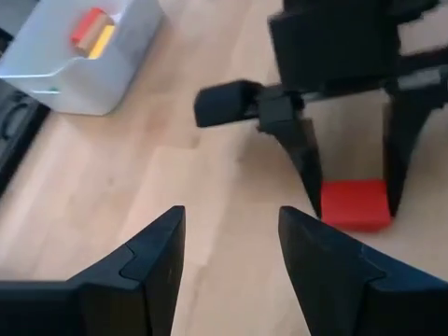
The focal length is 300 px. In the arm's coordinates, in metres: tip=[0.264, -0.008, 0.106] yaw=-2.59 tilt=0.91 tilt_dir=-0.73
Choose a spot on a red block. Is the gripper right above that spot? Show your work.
Red block: at (354, 202)
Going straight down, the gripper lands at: (280, 278)
Error right in the image ≈ 0.055 m
Error up in the image ≈ 0.038 m
Image right, in the arm's axes = (cos(yaw), sin(yaw)) = (cos(-2.59), sin(-2.59)) = (-0.852, -0.524)
Image up, in the arm's axes = (-sin(yaw), cos(yaw)) = (0.524, -0.852)
Move = error right × image right + error up × image up = 0.055 × (-0.852, -0.524) + 0.038 × (0.524, -0.852) = (-0.027, -0.061) m
New position = tip + move = (0.264, -0.008) + (-0.027, -0.061) = (0.237, -0.069) m
Length of the move = √((-0.027)² + (-0.061)²) = 0.067 m
Lined up (within 0.02 m)? 0.067 ≥ 0.02, so no
